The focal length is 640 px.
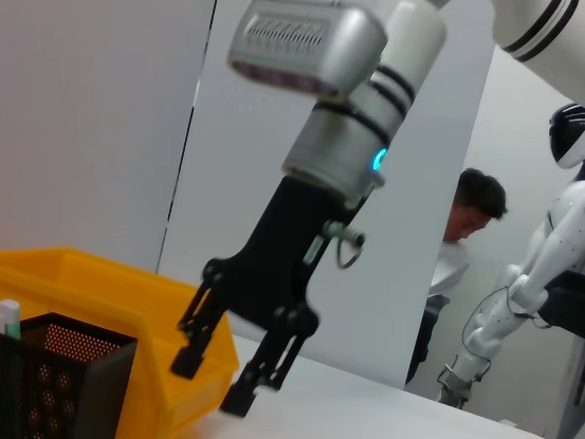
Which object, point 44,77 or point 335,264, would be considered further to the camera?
point 335,264

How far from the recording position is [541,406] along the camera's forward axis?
100.41 inches

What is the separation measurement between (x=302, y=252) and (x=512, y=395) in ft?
7.953

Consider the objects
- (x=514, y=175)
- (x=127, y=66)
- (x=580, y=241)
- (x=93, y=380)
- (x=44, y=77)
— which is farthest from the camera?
(x=514, y=175)

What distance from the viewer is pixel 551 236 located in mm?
1958

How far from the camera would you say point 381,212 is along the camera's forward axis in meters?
0.897

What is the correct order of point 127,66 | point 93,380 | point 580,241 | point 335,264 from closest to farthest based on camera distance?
point 93,380 < point 127,66 < point 335,264 < point 580,241

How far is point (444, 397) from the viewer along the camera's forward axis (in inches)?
82.04

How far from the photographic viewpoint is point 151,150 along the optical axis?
886 mm

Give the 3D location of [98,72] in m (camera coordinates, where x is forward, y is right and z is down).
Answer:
(0.737, -0.220, -0.167)

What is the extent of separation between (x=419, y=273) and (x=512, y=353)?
6.211ft

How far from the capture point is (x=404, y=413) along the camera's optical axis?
0.769m

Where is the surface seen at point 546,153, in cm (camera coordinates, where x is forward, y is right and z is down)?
(248.5, 96.1, -24.8)

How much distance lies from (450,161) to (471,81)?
0.107 meters

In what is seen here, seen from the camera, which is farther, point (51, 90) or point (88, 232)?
point (88, 232)

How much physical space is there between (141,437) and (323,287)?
465mm

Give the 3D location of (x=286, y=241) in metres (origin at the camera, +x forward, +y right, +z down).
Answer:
(0.418, -0.004, 0.014)

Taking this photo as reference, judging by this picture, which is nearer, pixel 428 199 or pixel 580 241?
pixel 428 199

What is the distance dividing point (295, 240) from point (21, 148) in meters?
0.371

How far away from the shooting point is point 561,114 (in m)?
2.114

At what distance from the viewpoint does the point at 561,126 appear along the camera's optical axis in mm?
2098

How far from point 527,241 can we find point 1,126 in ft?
7.350

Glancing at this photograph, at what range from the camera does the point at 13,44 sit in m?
0.611
